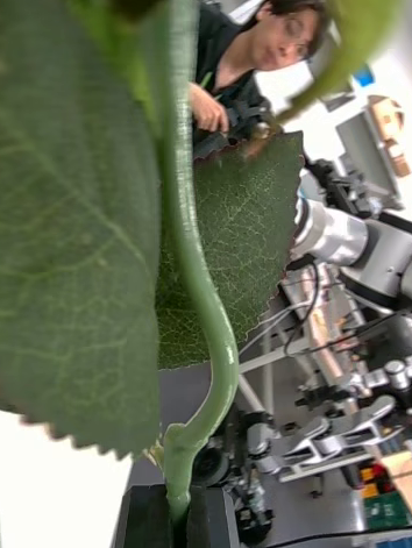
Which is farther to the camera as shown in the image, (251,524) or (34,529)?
(251,524)

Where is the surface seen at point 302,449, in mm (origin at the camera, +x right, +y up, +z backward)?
(501, -922, -2418)

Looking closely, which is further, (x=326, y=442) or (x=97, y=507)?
(x=326, y=442)

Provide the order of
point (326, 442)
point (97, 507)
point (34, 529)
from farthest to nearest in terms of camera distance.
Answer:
1. point (326, 442)
2. point (97, 507)
3. point (34, 529)

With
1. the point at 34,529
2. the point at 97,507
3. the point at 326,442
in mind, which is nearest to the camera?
the point at 34,529

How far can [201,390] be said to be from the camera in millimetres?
2824

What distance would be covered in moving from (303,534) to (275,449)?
4.248ft

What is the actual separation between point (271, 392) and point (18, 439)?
321.4 cm

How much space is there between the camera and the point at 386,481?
4.833 m

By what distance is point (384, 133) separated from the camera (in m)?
5.239

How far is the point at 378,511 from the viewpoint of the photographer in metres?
4.802

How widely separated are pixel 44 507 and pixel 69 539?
0.159 ft

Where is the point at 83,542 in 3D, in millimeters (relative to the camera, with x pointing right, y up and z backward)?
(-141, -311, -516)

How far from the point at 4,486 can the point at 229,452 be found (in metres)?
2.070

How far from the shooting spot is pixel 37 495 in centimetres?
48.6

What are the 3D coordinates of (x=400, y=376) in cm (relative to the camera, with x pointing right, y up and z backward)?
(92.5, -48.8, -221.7)

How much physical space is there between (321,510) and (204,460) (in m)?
2.194

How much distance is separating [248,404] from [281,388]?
106.5 centimetres

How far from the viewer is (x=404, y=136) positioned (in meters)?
5.278

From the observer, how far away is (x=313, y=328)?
2930mm

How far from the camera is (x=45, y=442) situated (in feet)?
1.731

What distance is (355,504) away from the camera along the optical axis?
5.009 m
